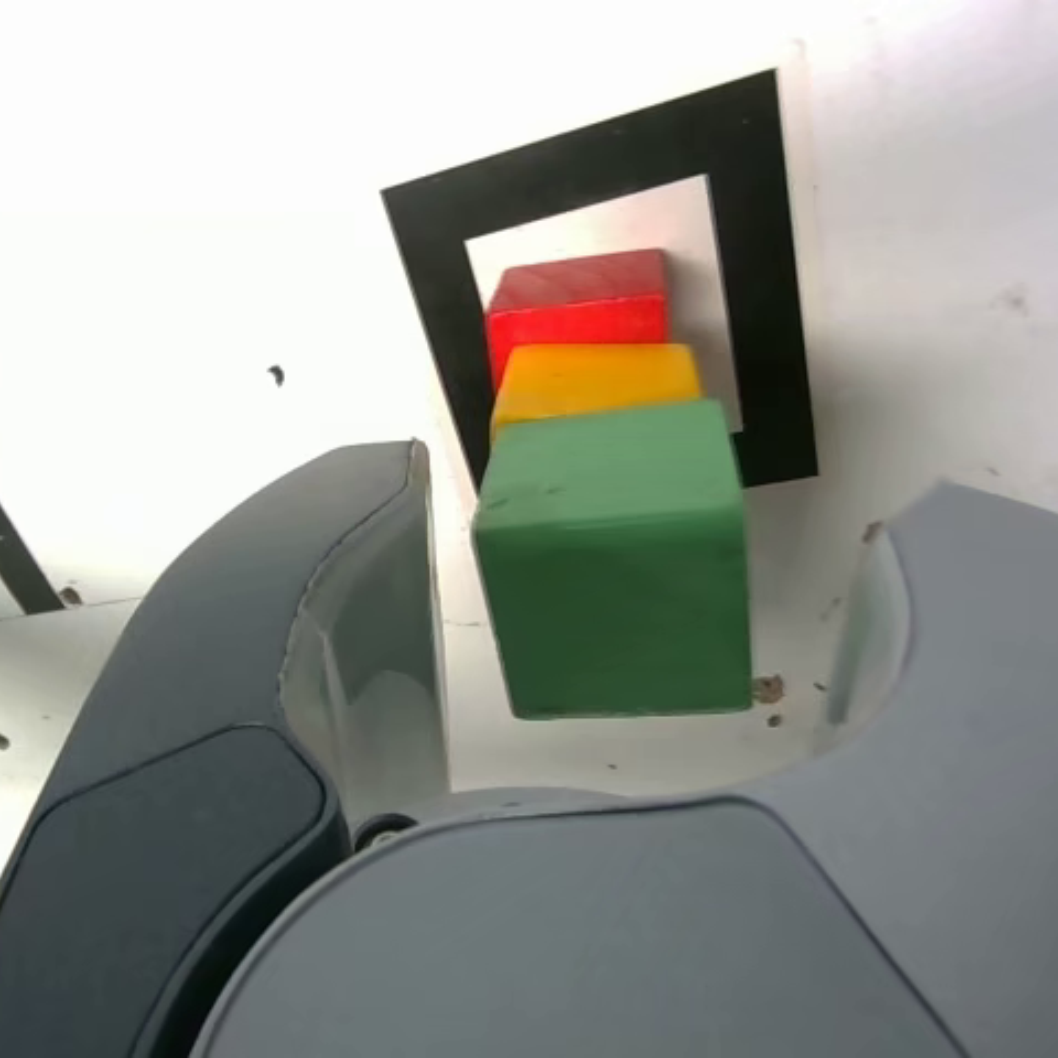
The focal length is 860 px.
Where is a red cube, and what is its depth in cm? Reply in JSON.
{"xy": [605, 298], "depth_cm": 19.2}
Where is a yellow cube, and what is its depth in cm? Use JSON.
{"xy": [549, 380], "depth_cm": 17.8}
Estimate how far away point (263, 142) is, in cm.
22.4
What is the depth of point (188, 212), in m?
0.238
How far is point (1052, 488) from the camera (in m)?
0.231
